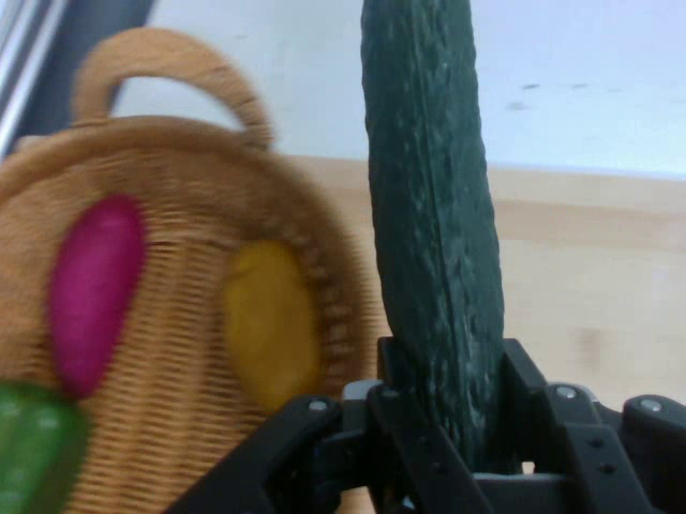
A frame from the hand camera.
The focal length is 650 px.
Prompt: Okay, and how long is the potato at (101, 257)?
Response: At full length, the potato at (101, 257) measures close to 104 mm.

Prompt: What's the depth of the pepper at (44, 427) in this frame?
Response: The pepper at (44, 427) appears at a camera distance of 332 mm.

